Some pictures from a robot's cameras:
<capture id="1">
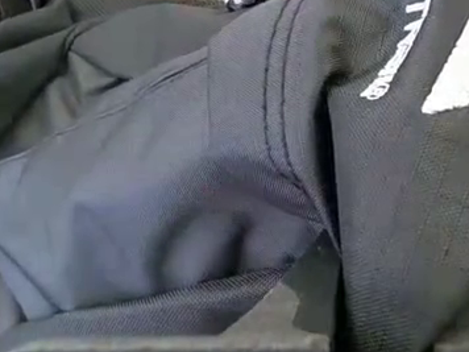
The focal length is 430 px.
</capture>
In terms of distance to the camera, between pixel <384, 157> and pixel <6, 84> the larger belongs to pixel <6, 84>.
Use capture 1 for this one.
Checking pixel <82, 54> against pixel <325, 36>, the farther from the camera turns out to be pixel <82, 54>.
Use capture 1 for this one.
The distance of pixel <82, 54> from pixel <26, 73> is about 3 cm.
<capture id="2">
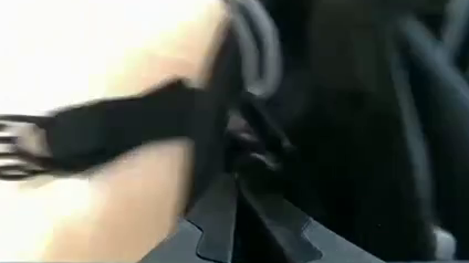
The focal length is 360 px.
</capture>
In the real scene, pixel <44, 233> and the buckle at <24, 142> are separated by 4 cm, point to point.
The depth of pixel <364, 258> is 6 cm.
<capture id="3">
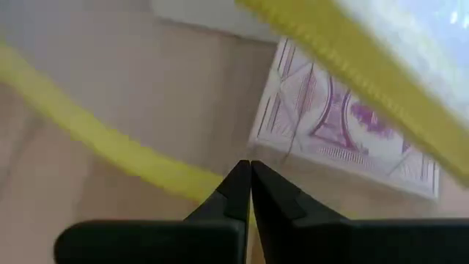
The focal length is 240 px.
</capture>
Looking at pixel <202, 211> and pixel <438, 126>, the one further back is pixel <438, 126>.
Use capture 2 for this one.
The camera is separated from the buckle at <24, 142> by 14 cm.
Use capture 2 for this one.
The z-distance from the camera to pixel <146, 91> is 16 cm.
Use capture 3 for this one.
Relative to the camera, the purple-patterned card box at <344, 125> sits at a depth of 14 cm.
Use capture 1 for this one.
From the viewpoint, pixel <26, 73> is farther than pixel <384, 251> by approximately 22 cm.
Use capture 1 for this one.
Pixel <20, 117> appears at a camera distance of 30 cm.
